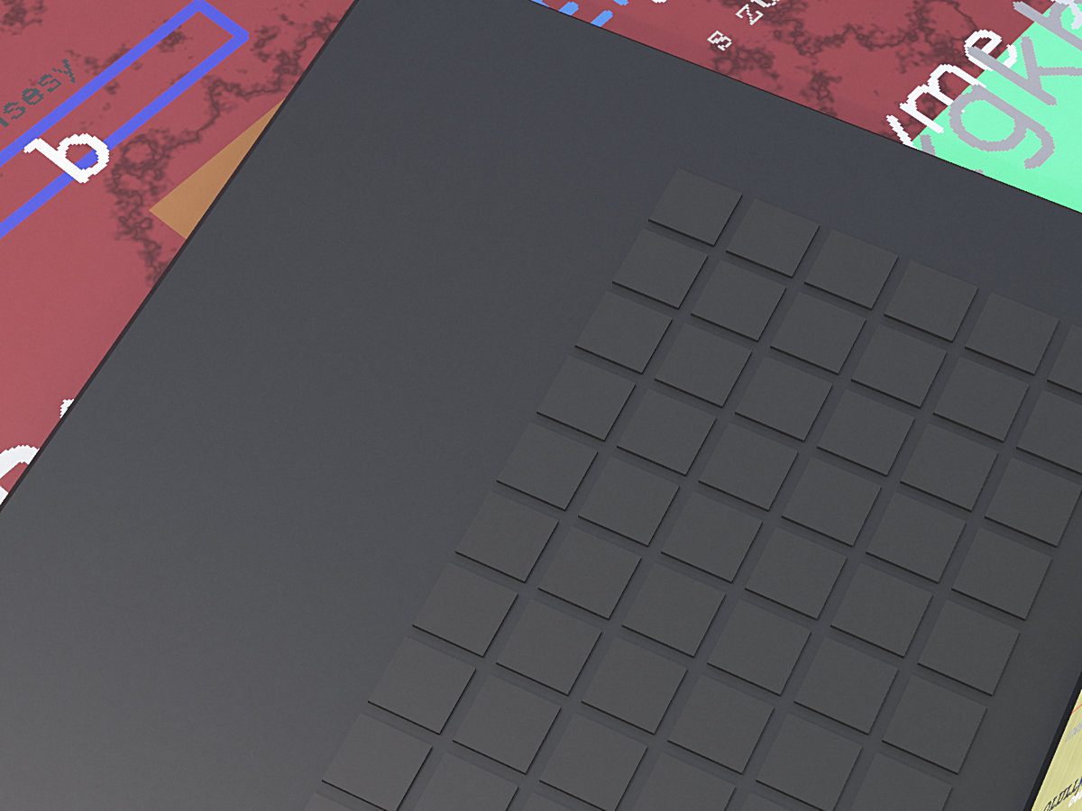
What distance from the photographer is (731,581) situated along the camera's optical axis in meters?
0.518

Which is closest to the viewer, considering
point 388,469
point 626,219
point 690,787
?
point 690,787

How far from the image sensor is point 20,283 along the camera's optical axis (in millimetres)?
570

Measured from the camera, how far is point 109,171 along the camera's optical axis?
58.8 cm

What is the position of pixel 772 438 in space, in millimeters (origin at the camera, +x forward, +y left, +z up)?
(538, -49, -7)

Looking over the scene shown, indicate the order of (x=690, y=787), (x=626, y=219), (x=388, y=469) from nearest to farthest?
(x=690, y=787), (x=388, y=469), (x=626, y=219)

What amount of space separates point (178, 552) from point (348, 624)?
0.039 metres

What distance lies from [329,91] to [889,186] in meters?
0.131

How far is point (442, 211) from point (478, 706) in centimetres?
12.3

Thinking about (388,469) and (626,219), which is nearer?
(388,469)

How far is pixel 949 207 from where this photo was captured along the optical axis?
22.49 inches

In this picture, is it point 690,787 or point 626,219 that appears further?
point 626,219

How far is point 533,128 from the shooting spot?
0.581 m

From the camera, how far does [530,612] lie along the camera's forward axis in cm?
51.4

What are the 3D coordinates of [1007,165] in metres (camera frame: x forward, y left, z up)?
(0.593, -0.110, 0.056)

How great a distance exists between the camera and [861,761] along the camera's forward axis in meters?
0.498

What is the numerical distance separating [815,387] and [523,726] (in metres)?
0.102

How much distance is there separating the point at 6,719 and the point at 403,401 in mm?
107

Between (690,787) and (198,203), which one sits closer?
(690,787)

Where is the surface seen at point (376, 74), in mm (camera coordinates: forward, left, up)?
(589, 38, 77)

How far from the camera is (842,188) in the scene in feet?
1.882

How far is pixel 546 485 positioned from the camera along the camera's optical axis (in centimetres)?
53.0

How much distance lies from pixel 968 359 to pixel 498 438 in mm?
104
